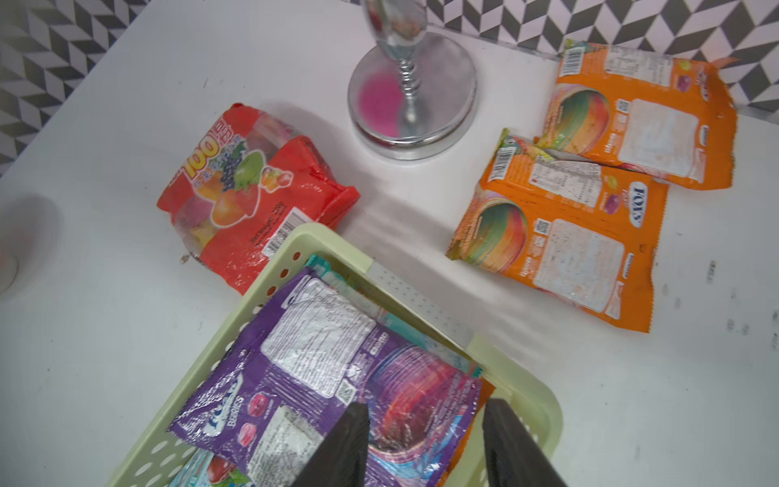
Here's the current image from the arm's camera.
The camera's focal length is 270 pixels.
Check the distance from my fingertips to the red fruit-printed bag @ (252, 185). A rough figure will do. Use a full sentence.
The distance from the fingertips to the red fruit-printed bag is 25 centimeters.
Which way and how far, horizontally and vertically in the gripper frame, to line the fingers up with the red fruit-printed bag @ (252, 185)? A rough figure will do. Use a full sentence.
The in-plane displacement from the gripper axis to the red fruit-printed bag @ (252, 185) amounts to 15 centimeters to the left and 2 centimeters up.
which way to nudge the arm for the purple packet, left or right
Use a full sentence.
With the gripper as reference, the purple packet sits to the left.
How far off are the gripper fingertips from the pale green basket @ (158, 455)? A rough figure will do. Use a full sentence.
The pale green basket sits 23 centimeters from the gripper's fingertips.
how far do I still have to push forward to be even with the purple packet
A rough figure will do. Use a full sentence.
The fingertips would draw level with the purple packet after a forward move of 8 centimeters.
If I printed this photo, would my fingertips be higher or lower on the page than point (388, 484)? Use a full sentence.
In the photo, the fingertips appear higher than point (388, 484).
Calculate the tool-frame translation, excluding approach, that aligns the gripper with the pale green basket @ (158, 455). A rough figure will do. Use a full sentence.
The sideways and vertical offset from the gripper's axis to the pale green basket @ (158, 455) is 19 centimeters to the left and 13 centimeters down.
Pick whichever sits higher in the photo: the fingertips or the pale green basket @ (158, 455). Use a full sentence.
In the photo, the fingertips appear higher than the pale green basket @ (158, 455).
